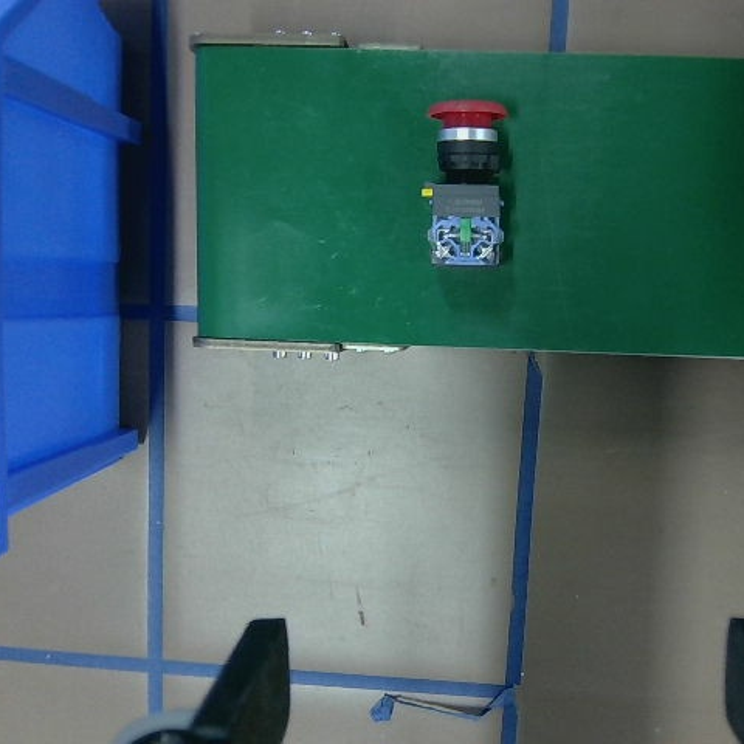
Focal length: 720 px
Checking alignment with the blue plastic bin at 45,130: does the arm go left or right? Left
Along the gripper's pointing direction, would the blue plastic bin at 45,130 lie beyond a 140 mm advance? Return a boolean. True
